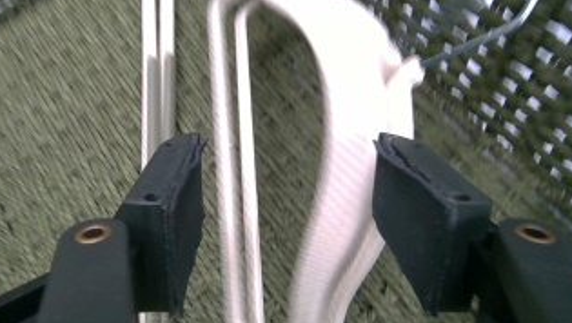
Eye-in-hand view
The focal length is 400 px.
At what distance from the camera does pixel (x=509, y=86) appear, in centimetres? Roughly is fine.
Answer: Its depth is about 17 cm.
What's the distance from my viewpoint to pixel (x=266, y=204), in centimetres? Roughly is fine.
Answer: Around 20 cm.
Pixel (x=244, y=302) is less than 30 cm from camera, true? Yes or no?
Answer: yes
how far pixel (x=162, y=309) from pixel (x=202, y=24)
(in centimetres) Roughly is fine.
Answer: Looks like 20 cm.
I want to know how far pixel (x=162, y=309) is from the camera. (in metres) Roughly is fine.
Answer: Depth: 0.08 m.
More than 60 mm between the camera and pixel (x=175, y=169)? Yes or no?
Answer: yes
